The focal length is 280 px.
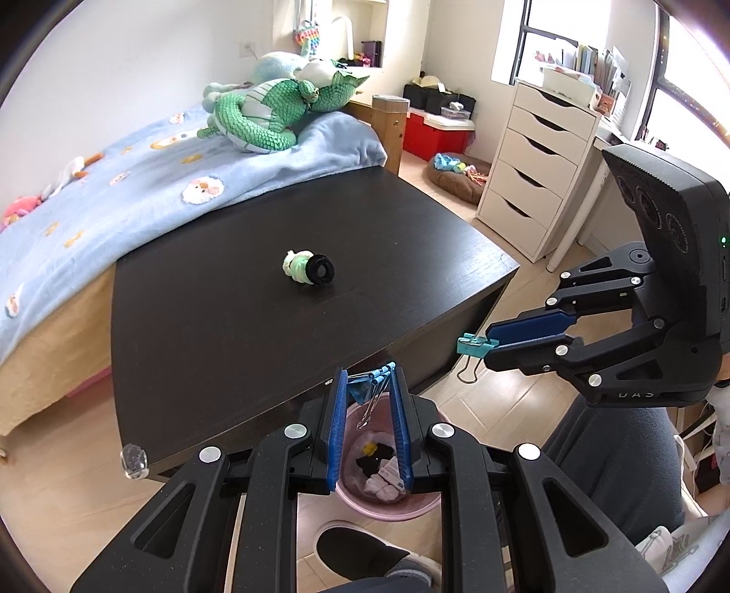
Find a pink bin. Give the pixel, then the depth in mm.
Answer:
[388, 502], 460 mm

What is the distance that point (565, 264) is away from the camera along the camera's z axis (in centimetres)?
105.8

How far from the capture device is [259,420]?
24.2 cm

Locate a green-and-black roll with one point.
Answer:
[308,269]

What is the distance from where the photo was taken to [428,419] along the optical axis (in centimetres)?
8.7

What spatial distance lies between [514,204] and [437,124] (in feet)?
2.44

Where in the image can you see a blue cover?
[137,183]

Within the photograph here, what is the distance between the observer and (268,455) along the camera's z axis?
6.6cm

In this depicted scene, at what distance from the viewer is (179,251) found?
14.51 inches

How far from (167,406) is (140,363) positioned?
76mm

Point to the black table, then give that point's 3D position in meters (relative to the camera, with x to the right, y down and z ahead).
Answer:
(219, 319), at (-0.175, 0.013, 0.297)

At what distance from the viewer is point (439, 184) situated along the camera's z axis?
1327mm

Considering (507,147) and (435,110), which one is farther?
(435,110)

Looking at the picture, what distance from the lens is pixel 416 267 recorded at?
0.37m

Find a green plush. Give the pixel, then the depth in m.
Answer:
(269, 114), 0.474 m

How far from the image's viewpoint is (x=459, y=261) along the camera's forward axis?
1.285ft

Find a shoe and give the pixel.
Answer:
(365, 554)

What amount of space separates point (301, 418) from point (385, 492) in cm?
49.1

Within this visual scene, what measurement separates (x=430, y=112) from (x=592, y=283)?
5.636 feet

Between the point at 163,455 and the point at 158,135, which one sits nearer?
the point at 163,455

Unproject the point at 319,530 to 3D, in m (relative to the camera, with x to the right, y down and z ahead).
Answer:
(-0.100, 0.449, 0.432)

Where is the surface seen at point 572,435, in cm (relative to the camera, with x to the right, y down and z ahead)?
(21.4, 13.2, 21.5)
